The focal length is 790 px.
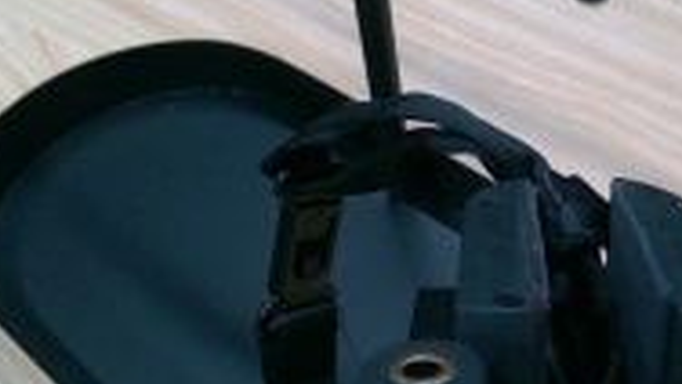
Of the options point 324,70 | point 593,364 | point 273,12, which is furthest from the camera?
point 273,12

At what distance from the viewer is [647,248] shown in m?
0.083

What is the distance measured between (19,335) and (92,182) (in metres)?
0.078

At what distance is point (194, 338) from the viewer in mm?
309

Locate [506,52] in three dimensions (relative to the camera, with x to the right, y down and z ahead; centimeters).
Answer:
(8.4, -7.1, 39.7)

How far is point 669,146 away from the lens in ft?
1.113

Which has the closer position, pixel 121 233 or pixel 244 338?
pixel 244 338

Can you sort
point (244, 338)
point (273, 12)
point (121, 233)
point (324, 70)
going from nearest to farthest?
point (244, 338), point (121, 233), point (324, 70), point (273, 12)

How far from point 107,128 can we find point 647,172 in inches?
9.77

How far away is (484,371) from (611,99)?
32.1cm

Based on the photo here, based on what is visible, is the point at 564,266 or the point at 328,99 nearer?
the point at 564,266

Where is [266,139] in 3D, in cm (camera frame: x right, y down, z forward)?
(-3.2, -2.4, 37.4)

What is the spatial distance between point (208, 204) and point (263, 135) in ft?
0.143

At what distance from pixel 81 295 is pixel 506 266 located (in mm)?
276

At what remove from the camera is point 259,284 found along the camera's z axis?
32.2cm

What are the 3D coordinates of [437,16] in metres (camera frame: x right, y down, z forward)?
(0.052, -0.094, 0.424)

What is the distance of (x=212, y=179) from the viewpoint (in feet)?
1.190

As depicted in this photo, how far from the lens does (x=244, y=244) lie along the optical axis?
0.336 meters

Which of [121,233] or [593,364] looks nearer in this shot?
[593,364]

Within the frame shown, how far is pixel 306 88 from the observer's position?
36.2cm

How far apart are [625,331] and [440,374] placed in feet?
0.092

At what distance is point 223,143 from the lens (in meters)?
0.378

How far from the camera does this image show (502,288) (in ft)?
0.260
